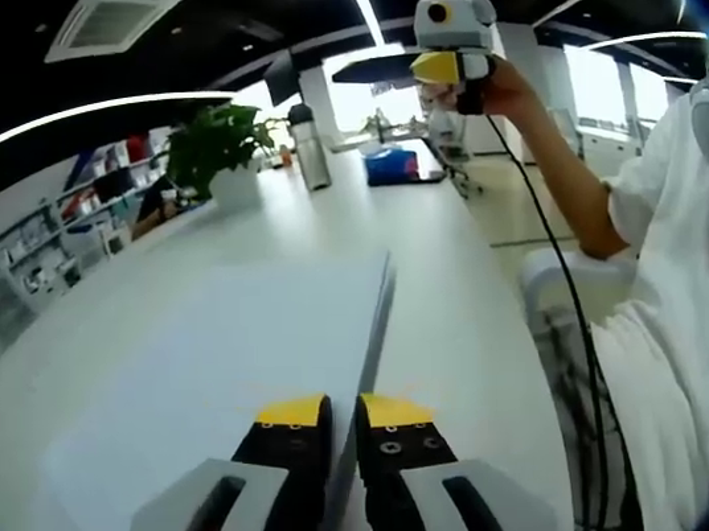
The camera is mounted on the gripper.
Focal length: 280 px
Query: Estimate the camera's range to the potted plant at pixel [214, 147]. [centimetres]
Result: 60.4
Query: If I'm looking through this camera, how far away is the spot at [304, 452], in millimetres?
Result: 71
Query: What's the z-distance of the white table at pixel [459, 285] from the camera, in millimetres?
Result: 218
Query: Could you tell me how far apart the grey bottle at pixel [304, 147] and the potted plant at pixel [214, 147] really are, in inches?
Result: 9.2
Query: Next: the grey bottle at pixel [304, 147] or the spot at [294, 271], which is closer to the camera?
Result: spot at [294, 271]
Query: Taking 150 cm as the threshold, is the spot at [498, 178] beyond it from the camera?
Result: Yes
